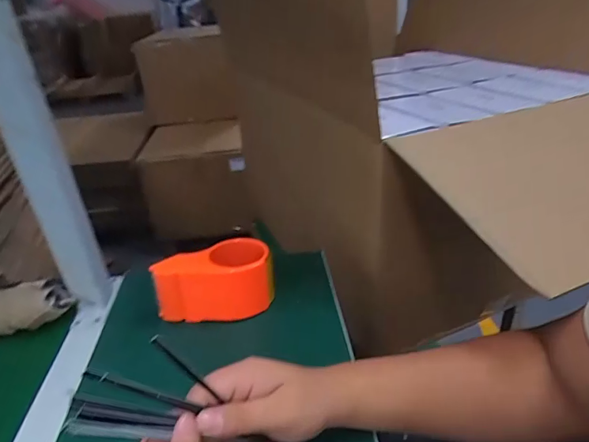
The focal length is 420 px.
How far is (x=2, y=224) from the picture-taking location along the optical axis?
982 millimetres

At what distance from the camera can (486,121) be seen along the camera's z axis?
0.54 meters

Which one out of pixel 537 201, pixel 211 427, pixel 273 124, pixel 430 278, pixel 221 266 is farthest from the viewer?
pixel 273 124

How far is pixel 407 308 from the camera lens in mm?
697

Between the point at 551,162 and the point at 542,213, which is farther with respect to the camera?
the point at 542,213

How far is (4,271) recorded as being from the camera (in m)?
1.06

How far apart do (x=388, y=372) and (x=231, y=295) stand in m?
0.21

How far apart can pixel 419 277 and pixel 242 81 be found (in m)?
0.61

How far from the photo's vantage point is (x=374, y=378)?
38.4 cm

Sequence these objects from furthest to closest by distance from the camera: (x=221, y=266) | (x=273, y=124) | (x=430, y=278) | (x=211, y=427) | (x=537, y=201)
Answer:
(x=273, y=124) > (x=430, y=278) > (x=537, y=201) > (x=221, y=266) > (x=211, y=427)

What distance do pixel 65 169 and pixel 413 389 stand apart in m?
0.44

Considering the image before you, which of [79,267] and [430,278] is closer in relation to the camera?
[79,267]

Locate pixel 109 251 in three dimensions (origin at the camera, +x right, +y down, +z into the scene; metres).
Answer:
(-0.905, 0.151, 2.074)

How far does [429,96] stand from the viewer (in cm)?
70.1

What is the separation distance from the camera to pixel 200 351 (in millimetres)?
532

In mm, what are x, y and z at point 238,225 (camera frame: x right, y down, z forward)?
(-276, 21, 2089)

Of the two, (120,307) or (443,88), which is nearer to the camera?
(120,307)

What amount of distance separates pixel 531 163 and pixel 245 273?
0.37 m

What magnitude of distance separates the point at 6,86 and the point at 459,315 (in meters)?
0.70

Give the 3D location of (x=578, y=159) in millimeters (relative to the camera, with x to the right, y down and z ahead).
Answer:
(353, -76, 528)

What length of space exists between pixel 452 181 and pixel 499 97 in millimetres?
251

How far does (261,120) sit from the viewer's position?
1.09 meters

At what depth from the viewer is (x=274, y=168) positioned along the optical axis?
1.34 m
